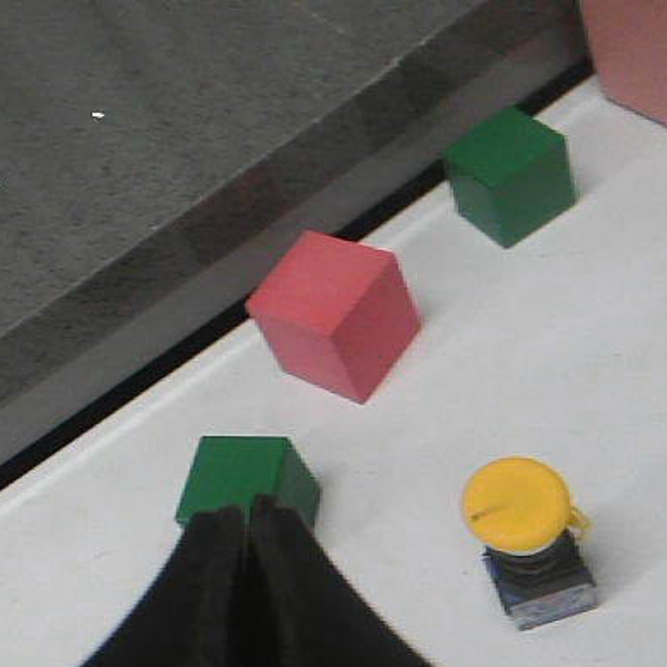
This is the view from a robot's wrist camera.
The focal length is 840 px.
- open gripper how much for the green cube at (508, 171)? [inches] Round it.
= 3
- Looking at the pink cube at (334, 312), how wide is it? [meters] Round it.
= 0.08
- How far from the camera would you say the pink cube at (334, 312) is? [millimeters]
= 421
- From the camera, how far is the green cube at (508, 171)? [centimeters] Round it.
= 45
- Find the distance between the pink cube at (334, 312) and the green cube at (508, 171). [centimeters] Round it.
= 12
